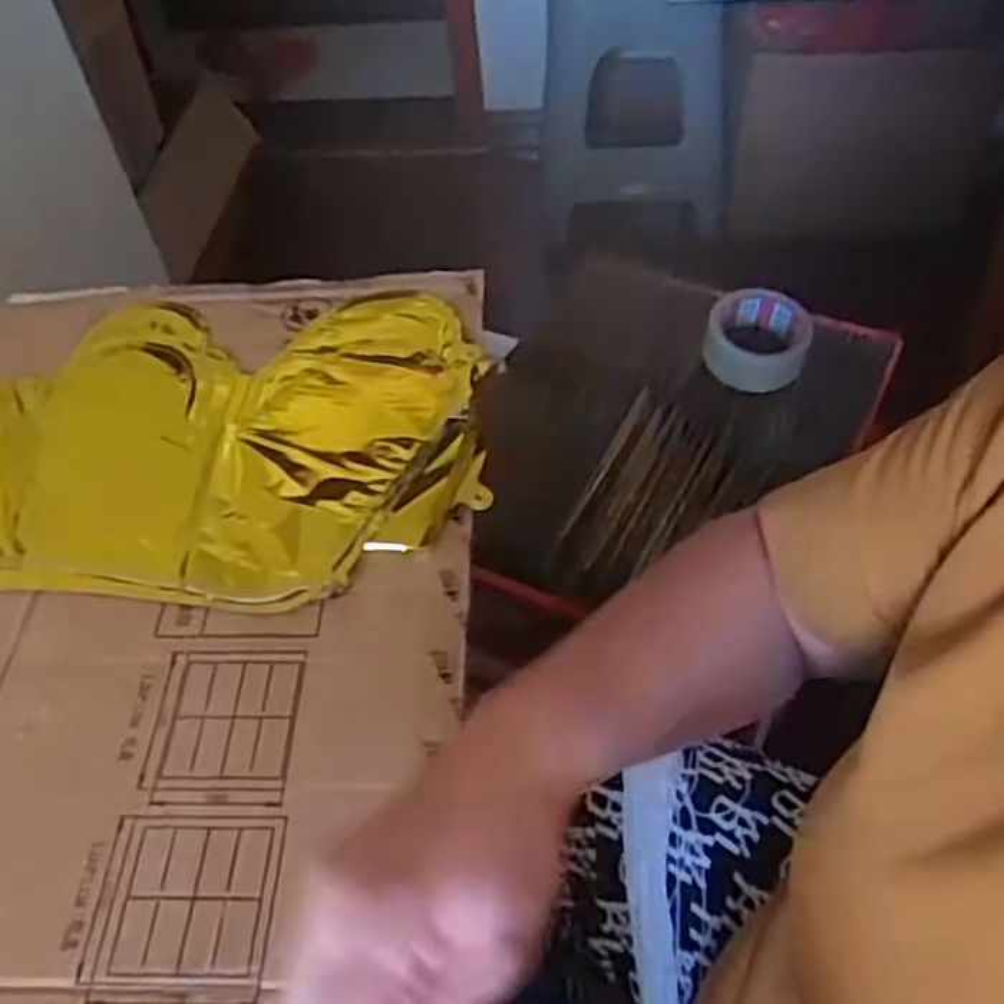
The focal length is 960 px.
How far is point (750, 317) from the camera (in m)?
0.951
